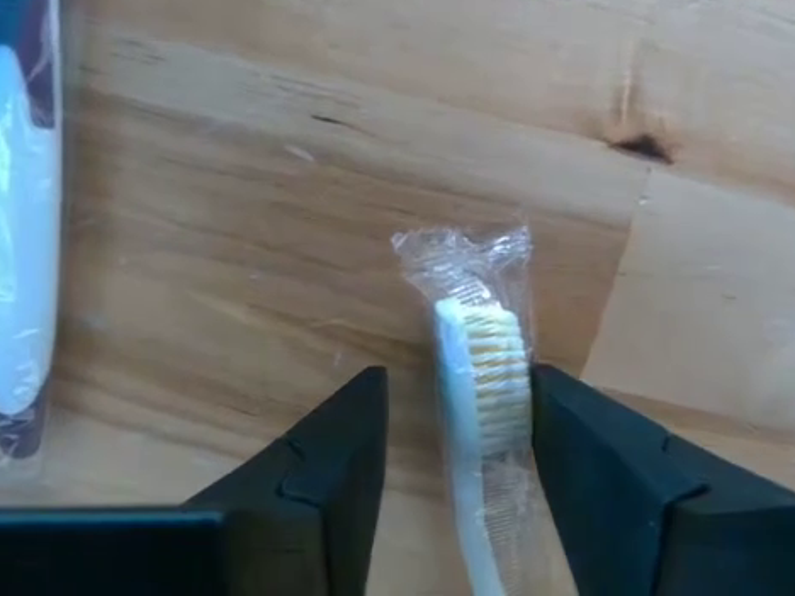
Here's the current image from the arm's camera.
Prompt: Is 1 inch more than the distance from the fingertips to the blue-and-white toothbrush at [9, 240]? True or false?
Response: false

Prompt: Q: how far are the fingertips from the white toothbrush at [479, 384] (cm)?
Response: 0.7

